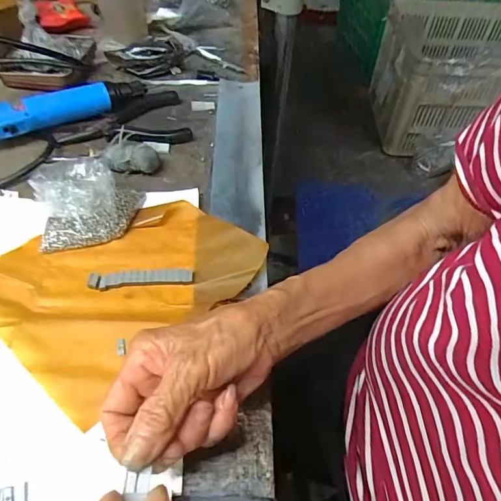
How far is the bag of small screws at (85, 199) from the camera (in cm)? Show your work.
Edges: (47, 212), (144, 194)
True span ≈ 9.0 cm
Span in pixels = √((144 - 47)² + (212 - 194)²) = 99 px
Focal length ≈ 420 px
Depth = focal length · true span / span in pixels = 420 · 9.0 / 99 = 38.2 cm
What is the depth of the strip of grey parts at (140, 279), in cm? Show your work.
Edges: (87, 282), (193, 275)
True span ≈ 8.8 cm
Span in pixels = √((193 - 87)² + (282 - 275)²) = 106 px
Depth = focal length · true span / span in pixels = 420 · 8.8 / 106 = 34.9 cm
